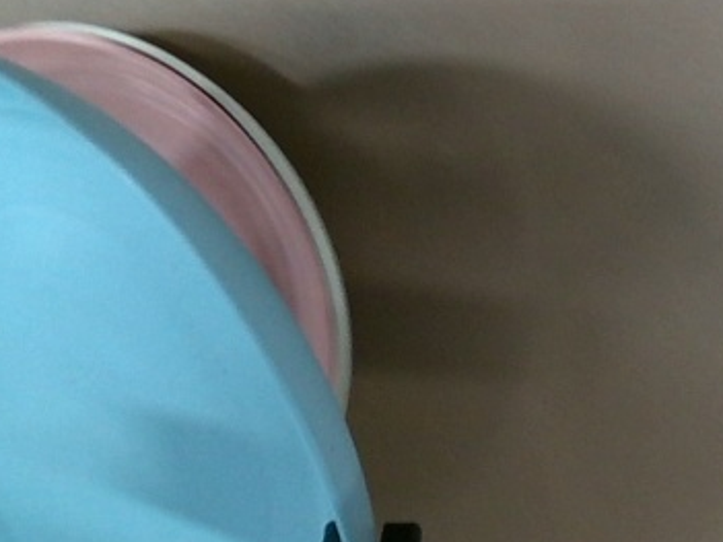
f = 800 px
* **the spot at pixel (270,223) camera range:** 24.2cm
* **the spot at pixel (435,437) camera range:** 27.9cm
* **the spot at pixel (670,310) camera range:** 23.5cm
* **the spot at pixel (262,343) camera range:** 13.8cm
* **the spot at pixel (367,266) camera range:** 26.7cm
* **the spot at pixel (571,56) camera range:** 22.4cm
* **range the spot at pixel (670,310) to the spot at pixel (367,266):** 9.8cm
* **point-to-point distance the spot at pixel (594,277)–the spot at pixel (262,343):** 13.6cm
